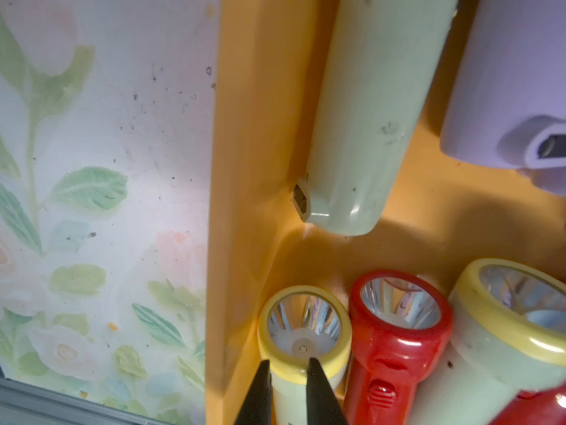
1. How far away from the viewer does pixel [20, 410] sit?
26 cm.
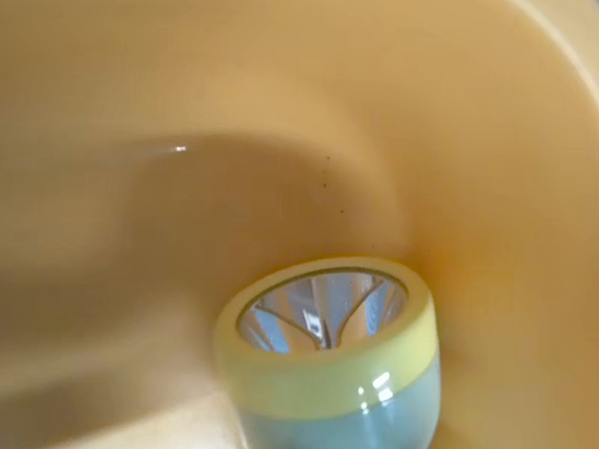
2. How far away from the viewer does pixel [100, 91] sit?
10 cm.
